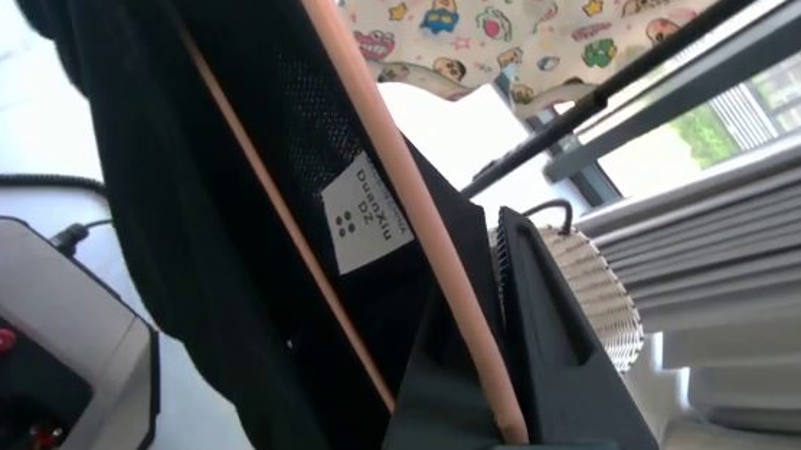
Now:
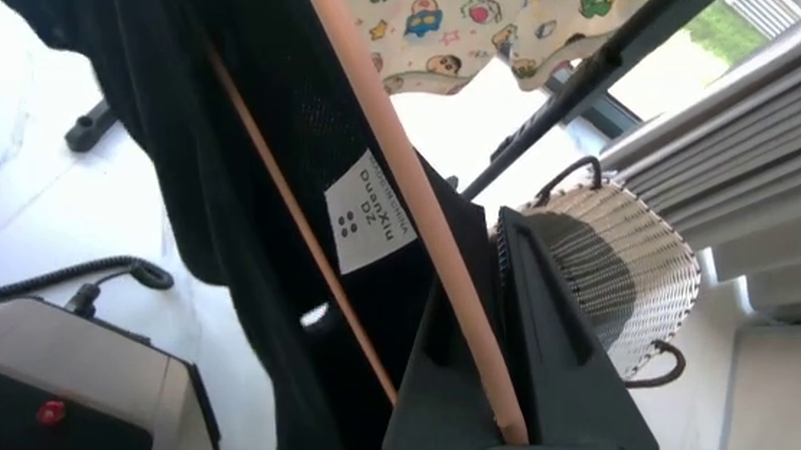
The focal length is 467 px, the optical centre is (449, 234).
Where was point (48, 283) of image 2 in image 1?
[7, 183]
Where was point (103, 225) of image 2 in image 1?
[82, 145]
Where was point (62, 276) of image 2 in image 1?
[24, 181]
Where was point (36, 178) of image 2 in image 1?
[32, 82]
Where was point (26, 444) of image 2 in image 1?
out of view
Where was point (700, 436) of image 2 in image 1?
out of view
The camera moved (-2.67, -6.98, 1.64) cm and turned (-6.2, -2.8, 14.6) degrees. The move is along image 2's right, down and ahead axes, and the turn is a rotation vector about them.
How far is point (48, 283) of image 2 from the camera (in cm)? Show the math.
In image 1: (7, 183)
Lens distortion: too large to triangulate
Depth ≈ 81.0 cm
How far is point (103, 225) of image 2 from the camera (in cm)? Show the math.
In image 1: (82, 145)
Lens distortion: small
Corrected for the turn = (82, 145) rotated by (6.2, 2.8, -14.6) degrees = (96, 188)
Shift in y = 188 − 225 = -37 px
Pixels from centre = 188 − 234 = -46 px
Depth = (focal length × move down − pixels from centre × move ahead) ÷ shift = (467 × (-6.98) − (-46) × 1.64) ÷ (-37) = (-3259.66 − (-75.44)) ÷ (-37) = -3184.22 ÷ (-37) = 86.1 cm
